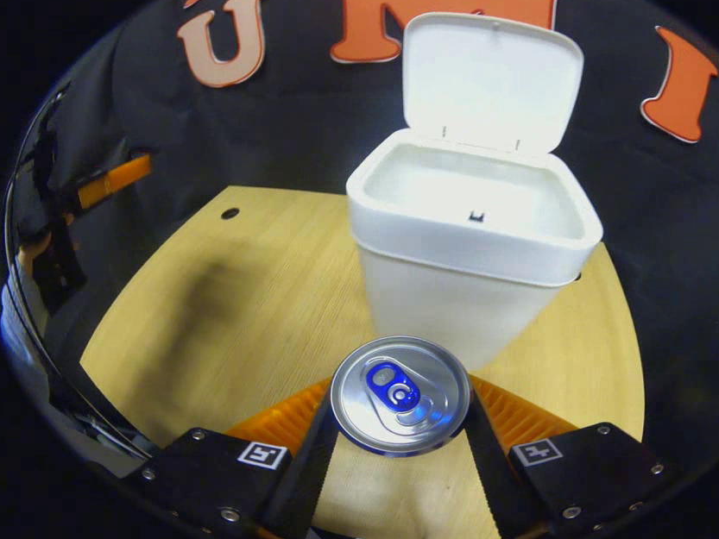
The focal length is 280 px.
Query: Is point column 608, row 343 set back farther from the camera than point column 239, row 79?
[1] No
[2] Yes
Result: [1] No
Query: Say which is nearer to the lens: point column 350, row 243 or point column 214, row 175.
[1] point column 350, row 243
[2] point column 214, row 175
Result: [1] point column 350, row 243
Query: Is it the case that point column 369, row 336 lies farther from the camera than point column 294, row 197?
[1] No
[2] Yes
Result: [1] No
